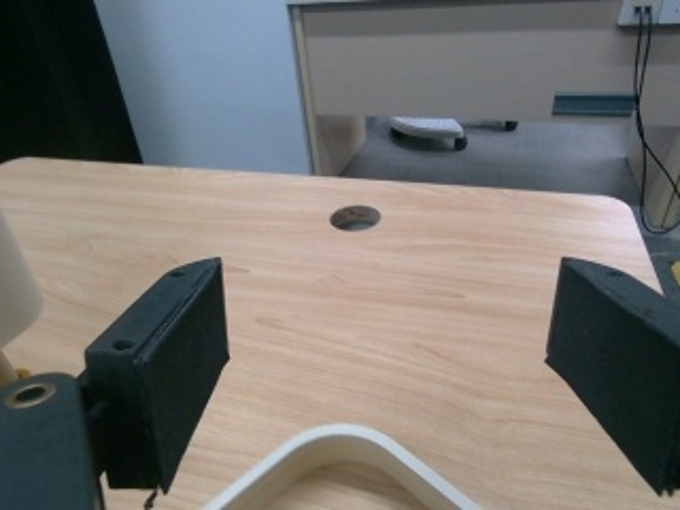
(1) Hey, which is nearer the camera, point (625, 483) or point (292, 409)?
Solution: Point (625, 483)
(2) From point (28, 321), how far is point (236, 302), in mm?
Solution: About 144 mm
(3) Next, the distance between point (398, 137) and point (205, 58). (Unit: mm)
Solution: About 939 mm
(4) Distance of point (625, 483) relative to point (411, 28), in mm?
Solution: About 1363 mm
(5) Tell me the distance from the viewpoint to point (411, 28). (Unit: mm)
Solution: About 1337 mm
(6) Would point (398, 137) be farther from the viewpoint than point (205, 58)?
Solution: Yes
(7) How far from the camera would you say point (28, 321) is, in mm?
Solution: About 238 mm
